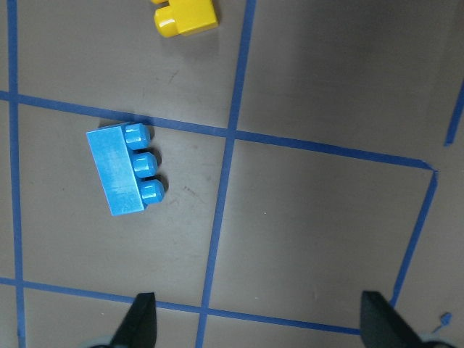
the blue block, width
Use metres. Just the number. 0.063
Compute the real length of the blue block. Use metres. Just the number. 0.096
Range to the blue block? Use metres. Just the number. 0.355
